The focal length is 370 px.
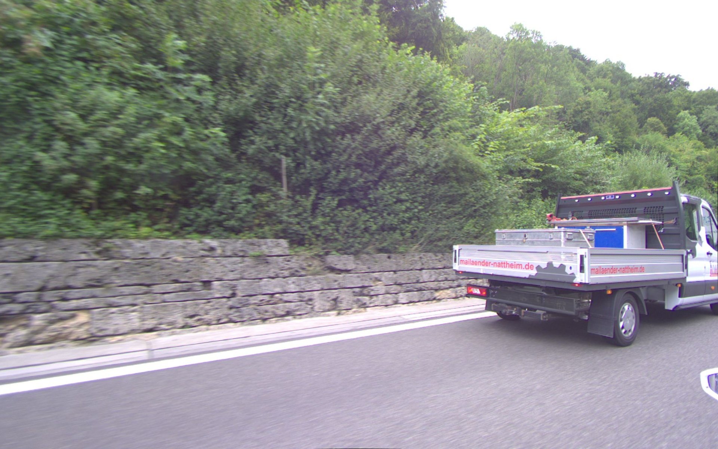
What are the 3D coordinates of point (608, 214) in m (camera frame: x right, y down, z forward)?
(3.49, -0.17, 5.21)

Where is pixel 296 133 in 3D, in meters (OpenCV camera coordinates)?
(-1.28, -1.78, 7.23)

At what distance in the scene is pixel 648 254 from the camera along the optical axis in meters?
5.24

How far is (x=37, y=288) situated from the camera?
15.6 ft

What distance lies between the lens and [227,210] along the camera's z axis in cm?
628

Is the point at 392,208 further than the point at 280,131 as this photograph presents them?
Yes

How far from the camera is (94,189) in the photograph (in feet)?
18.2

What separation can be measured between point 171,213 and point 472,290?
504 cm

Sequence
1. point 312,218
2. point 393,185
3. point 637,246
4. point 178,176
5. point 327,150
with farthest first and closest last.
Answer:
point 327,150
point 393,185
point 312,218
point 178,176
point 637,246

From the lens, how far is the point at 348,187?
25.6 feet

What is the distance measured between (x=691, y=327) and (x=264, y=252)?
274 inches

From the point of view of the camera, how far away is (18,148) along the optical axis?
509 cm

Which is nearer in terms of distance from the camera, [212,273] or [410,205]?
[212,273]

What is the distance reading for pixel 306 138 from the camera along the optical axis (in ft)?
23.6

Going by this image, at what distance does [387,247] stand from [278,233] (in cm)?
233

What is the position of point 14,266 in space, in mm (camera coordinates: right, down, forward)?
(-4414, 474, 4675)

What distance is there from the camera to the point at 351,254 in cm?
726

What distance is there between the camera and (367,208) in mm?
7888

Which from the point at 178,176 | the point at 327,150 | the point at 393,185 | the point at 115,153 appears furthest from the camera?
the point at 327,150

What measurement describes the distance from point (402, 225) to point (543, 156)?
1024 cm

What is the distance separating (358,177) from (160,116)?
3.73m

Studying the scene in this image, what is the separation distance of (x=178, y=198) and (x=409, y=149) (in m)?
4.89
